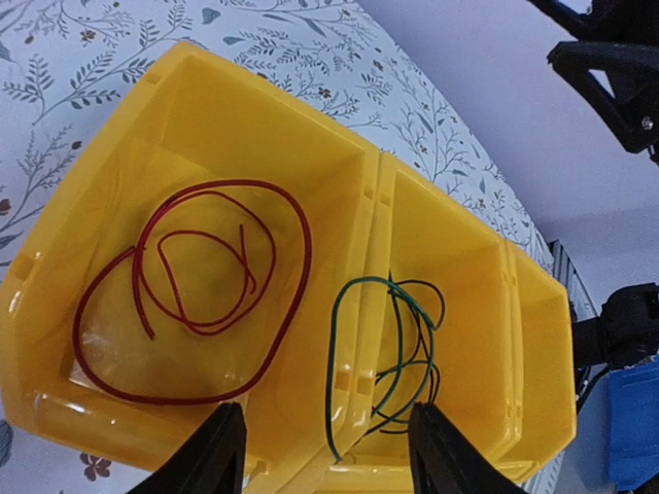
which direction should the robot hand go, and how much, to face the yellow bin seen at column 202, row 120 straight on
(Unit: inches) Answer in JSON. Positive means left and up.
=> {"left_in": 2.6, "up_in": 2.8}
which direction should the robot hand go, and how much, to face the reddish coil seen at column 138, row 280 straight on
(Unit: inches) Answer in JSON. Count left and up as positive.
=> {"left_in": 3.8, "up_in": 0.0}
distance from camera to the reddish coil seen at column 138, row 280 in inches? Answer in JSON.
=> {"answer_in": 6.3}
Along the approach direction, how far is the yellow bin seen at column 202, row 120 past the fingertips in inches? Answer in JSON.
=> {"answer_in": 4.6}
